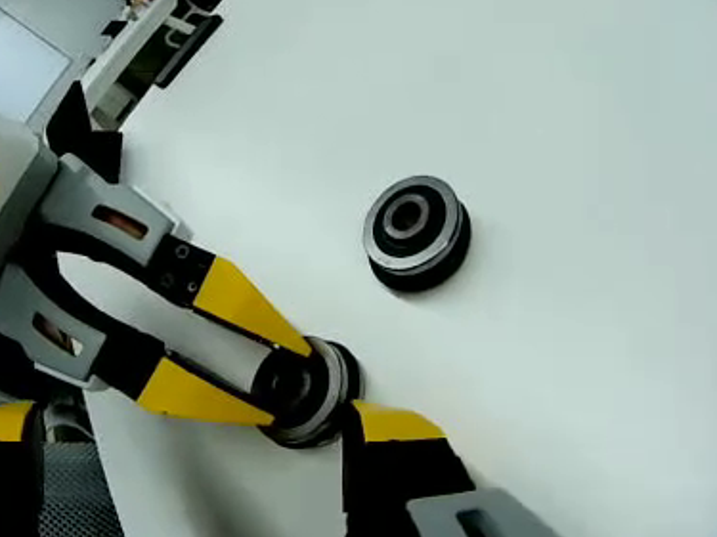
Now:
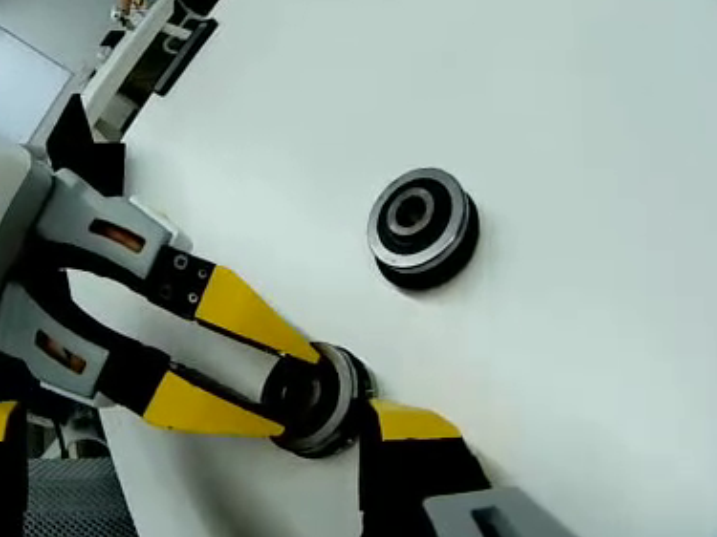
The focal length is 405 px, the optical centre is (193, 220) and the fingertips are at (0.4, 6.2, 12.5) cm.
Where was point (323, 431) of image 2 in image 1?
[311, 422]
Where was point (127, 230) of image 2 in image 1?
[129, 217]
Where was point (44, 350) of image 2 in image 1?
[41, 332]
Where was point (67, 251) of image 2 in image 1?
[69, 235]
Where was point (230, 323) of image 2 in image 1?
[227, 313]
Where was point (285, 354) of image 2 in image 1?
[278, 346]
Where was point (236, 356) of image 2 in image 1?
[229, 346]
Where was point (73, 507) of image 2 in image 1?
[56, 491]
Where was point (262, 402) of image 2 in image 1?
[253, 391]
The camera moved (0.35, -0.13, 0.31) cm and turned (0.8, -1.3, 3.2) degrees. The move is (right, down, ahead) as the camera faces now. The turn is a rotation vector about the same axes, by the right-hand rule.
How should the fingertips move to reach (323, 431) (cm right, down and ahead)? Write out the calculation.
Same point in image 1: (311, 422)
Lens distortion: too large to triangulate
Depth by eye ~ 11.4 cm
Right of the camera ~ 4.2 cm
Down from the camera ~ 6.9 cm
Offset = (right, down, depth) - fingertips = (4.2, 6.9, 11.4) - (0.4, 6.2, 12.5) = (3.8, 0.7, -1.1) cm
Between the fingers? maybe
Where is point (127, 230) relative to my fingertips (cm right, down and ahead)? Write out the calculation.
Same point in image 1: (129, 217)
Lens distortion: small
Without the rotation = (129, 217) rotated by (-0.8, 1.3, -3.2) degrees = (138, 226)
Shift in x = 138 - 127 = 11 px
Pixels from centre = 138 - 193 = -55 px
Depth = (focal length * move right - pixels from centre * move ahead) / shift = (405 * 0.35 - (-55) * 0.31) / 11 = (141.75 - (-17.05)) / 11 = 158.8 / 11 = 14.4 cm
Right of the camera = (x - centre x) * depth / focal length = (127 - 193) * 14.4 / 405 = -2.3 cm
Down from the camera = (y - centre y) * depth / focal length = (230 - 220) * 14.4 / 405 = 0.4 cm
Offset = (right, down, depth) - fingertips = (-2.3, 0.4, 14.4) - (0.4, 6.2, 12.5) = (-2.7, -5.8, 1.9) cm
Between the fingers? no
